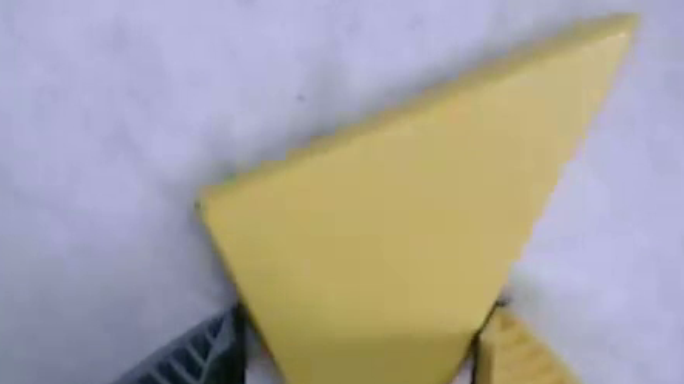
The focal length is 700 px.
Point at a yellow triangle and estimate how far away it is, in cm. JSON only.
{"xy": [369, 247], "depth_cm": 10.6}
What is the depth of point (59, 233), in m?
0.115
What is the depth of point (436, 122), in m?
0.100
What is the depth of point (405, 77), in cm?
10.6
